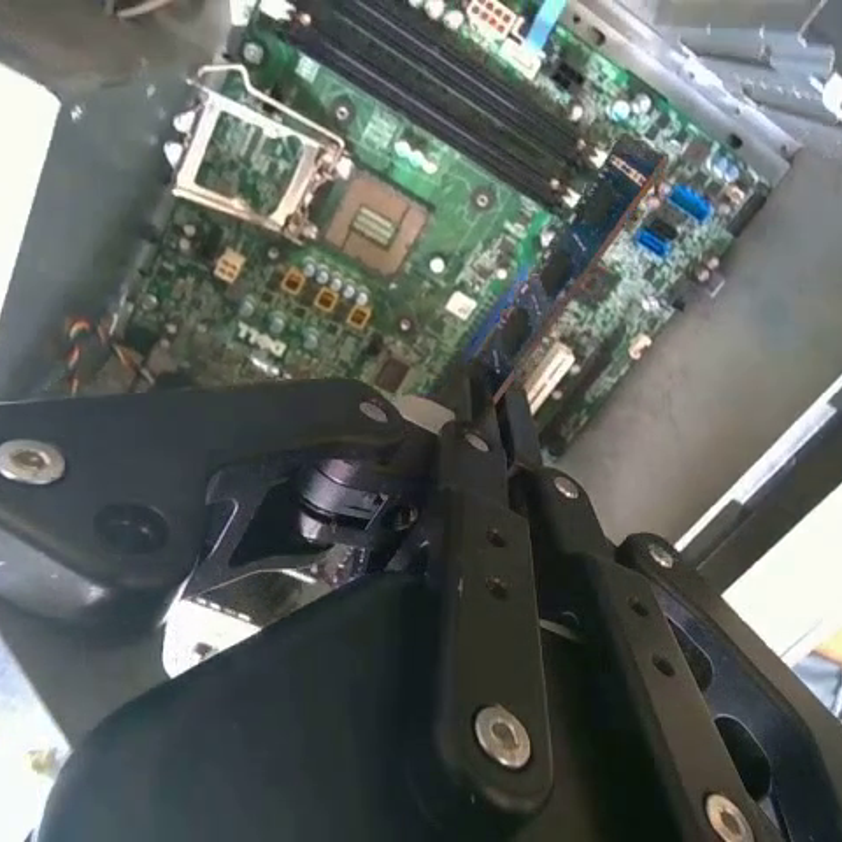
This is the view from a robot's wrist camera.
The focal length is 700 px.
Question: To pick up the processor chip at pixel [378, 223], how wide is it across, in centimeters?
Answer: 3.8cm.

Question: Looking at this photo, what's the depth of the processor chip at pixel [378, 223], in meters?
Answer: 0.336m.

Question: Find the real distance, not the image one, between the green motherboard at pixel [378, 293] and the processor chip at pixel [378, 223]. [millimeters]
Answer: 36mm.

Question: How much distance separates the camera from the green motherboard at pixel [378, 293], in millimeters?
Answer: 355mm.

